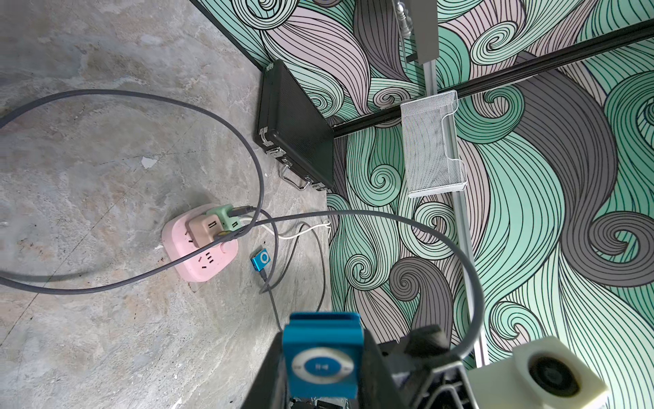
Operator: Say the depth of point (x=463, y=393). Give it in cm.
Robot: about 9.6 cm
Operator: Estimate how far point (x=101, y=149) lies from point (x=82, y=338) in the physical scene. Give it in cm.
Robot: about 20.1 cm
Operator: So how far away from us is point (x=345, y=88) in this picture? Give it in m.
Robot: about 0.716 m
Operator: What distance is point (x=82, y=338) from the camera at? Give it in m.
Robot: about 0.244 m
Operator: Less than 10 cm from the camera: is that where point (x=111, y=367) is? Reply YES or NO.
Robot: NO
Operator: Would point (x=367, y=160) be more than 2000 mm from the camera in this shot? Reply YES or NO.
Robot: NO
